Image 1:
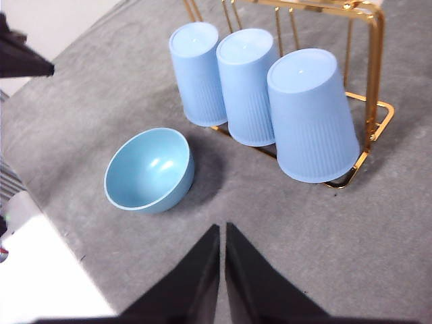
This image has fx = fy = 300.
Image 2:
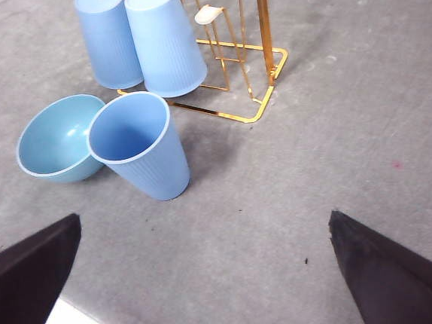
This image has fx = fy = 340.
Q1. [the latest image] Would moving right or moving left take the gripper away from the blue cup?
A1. Right

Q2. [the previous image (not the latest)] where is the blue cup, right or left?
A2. Right

